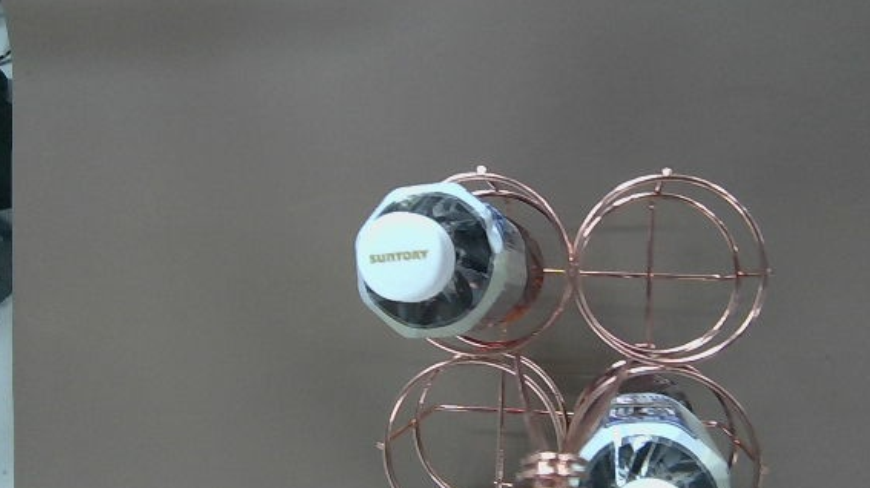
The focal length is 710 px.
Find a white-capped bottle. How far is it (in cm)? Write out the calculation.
Pixel: (445, 269)
Edge pixels: (440, 182), (457, 335)
Size in the image = √((457 - 440)² + (335 - 182)²) = 154 px
Physical size ≈ 6.4 cm
Depth = focal length × physical size / size in the image = 710 × 6.4 / 154 = 29.5 cm
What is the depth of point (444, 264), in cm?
27.8
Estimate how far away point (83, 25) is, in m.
0.488
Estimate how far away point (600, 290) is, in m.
0.469
